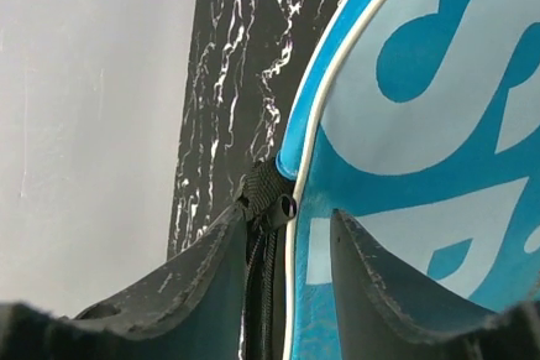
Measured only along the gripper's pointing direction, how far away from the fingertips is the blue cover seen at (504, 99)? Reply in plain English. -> In the gripper's forward direction, the gap from the tips to the blue cover measures 1.8 in.
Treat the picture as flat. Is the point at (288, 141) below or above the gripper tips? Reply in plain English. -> The point at (288, 141) appears above the gripper tips in the picture.
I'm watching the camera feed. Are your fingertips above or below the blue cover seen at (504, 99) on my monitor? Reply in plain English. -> The fingertips appear below the blue cover seen at (504, 99) in the picture.
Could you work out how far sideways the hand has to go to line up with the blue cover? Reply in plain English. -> Laterally, the blue cover lies away from the gripper tips by 3.1 in right.
